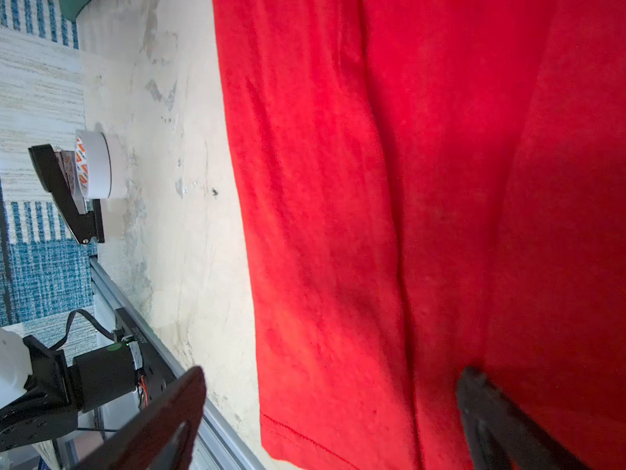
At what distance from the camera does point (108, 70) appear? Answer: 13.9in
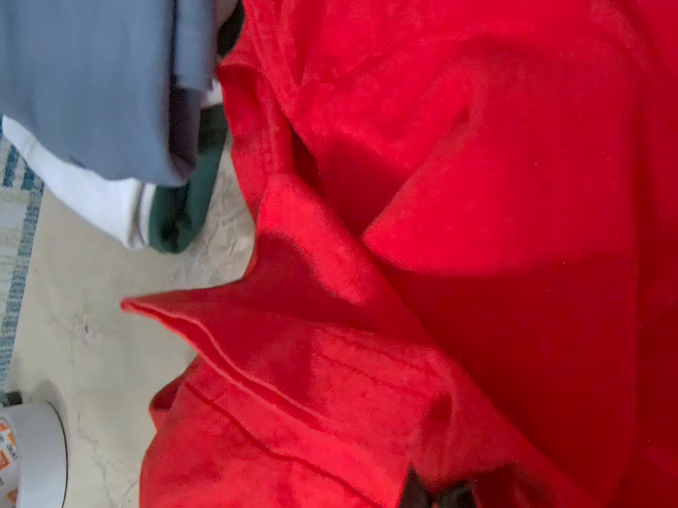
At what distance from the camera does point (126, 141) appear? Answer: 8.6in
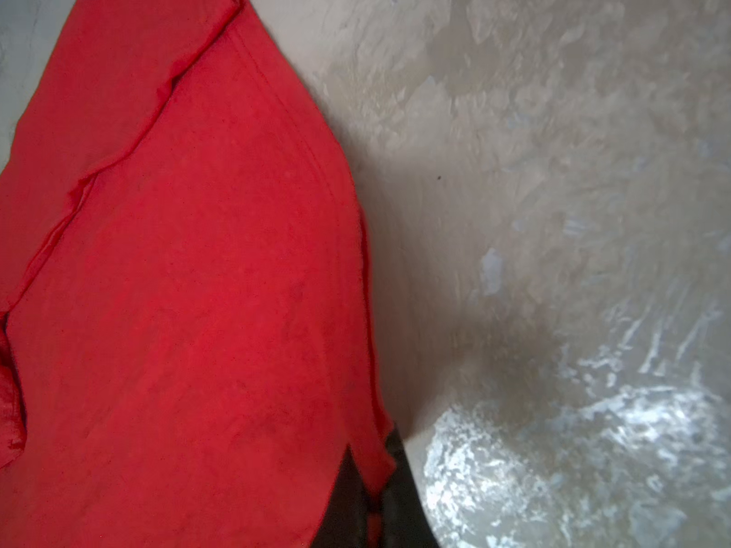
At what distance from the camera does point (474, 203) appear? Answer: 4.6in
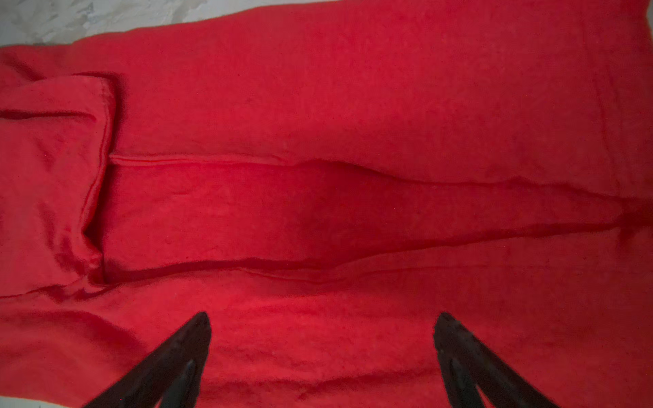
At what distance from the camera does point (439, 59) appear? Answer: 5.6in
